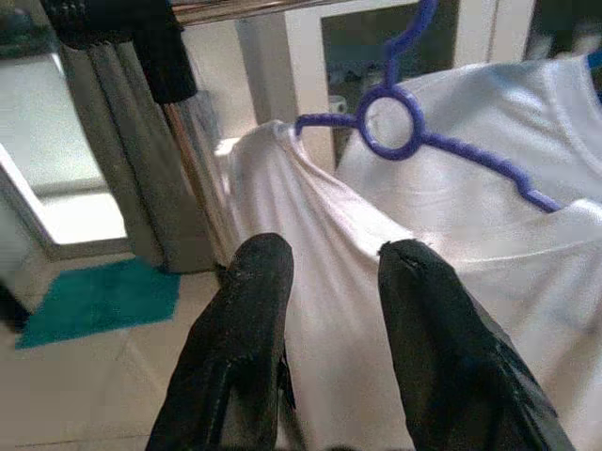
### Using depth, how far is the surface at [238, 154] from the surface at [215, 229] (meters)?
Estimated: 0.100 meters.

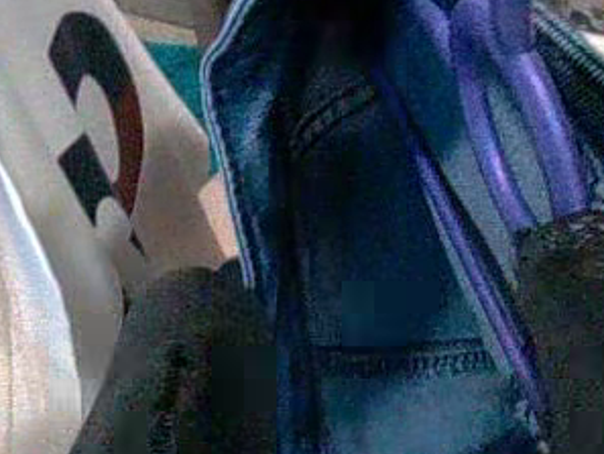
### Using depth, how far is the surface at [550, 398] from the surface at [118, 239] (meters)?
Estimated: 0.289 meters.

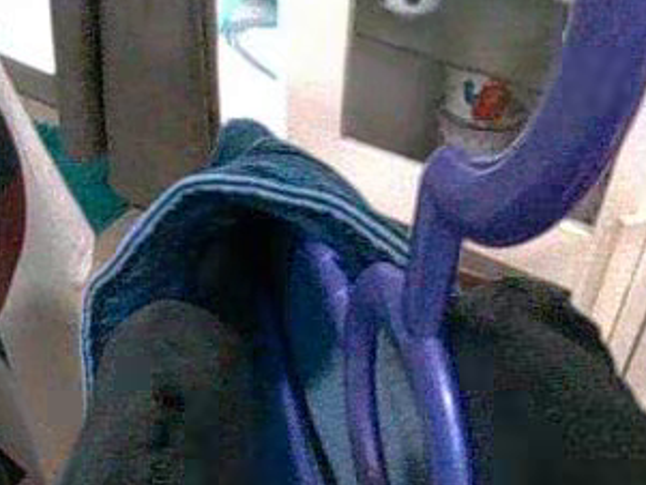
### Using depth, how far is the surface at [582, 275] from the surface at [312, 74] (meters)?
Estimated: 0.282 meters.

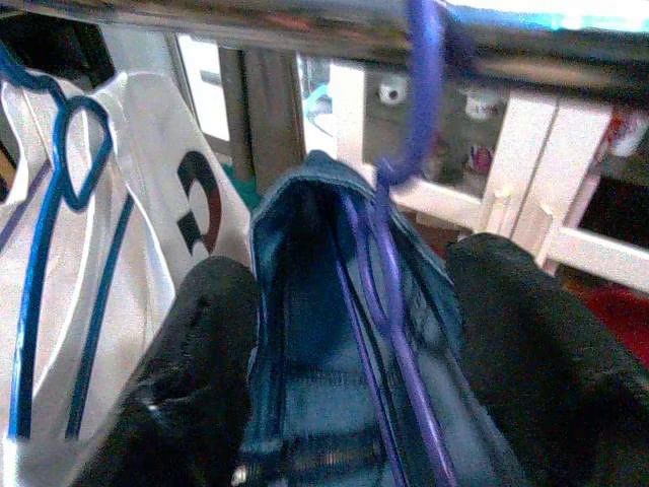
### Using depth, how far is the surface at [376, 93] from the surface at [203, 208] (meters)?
Estimated: 0.466 meters.

